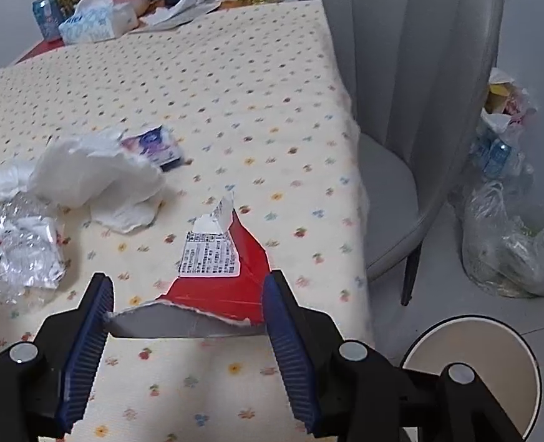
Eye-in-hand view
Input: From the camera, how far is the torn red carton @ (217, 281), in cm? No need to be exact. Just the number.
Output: 13
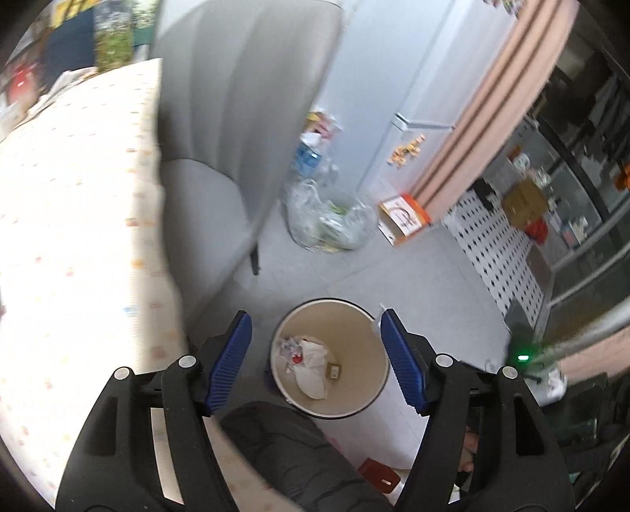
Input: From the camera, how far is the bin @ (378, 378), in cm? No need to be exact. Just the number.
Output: 44
